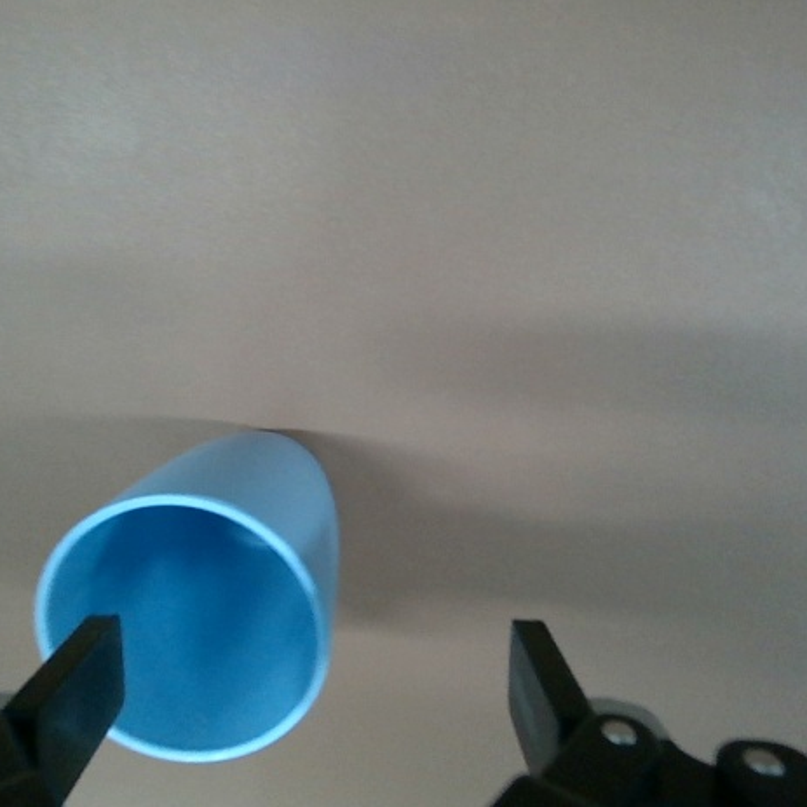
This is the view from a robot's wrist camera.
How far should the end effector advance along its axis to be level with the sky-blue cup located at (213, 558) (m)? 0.099 m
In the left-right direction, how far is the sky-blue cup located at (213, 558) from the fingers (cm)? left 4.8 cm
